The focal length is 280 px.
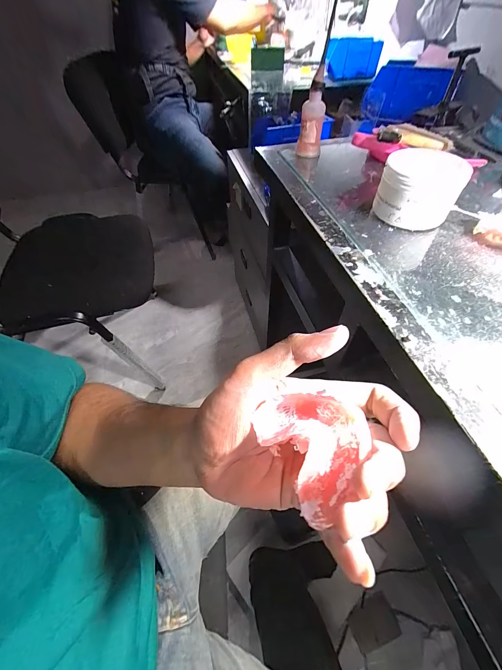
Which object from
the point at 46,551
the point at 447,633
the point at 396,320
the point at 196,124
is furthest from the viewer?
the point at 196,124

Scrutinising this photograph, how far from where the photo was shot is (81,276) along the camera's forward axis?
830mm

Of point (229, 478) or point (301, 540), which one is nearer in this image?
point (229, 478)

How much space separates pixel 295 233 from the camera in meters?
0.588

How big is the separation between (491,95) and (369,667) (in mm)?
1411

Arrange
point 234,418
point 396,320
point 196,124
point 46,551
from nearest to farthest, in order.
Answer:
point 234,418, point 46,551, point 396,320, point 196,124

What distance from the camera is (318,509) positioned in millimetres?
139

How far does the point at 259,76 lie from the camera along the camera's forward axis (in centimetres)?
75.1

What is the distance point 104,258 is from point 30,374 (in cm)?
70.4

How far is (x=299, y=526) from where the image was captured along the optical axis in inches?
31.01

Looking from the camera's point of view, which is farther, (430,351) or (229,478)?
(430,351)

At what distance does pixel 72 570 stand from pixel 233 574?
729mm

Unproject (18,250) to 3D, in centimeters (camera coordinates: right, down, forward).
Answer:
(-73.5, -26.7, 89.1)

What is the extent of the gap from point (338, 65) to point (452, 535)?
1.116 metres

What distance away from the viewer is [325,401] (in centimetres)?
16.7

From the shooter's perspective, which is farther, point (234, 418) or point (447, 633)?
point (447, 633)

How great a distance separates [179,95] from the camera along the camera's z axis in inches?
50.02

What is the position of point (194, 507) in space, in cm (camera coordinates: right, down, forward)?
(-7.7, 23.5, 38.5)

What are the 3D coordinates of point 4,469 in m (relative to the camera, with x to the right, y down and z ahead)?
(-0.169, 0.092, 0.194)

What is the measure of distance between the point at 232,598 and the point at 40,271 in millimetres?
1070

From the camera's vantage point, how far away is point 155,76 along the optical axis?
117.6 centimetres

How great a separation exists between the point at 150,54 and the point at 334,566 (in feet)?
6.170

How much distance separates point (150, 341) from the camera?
49.93 inches
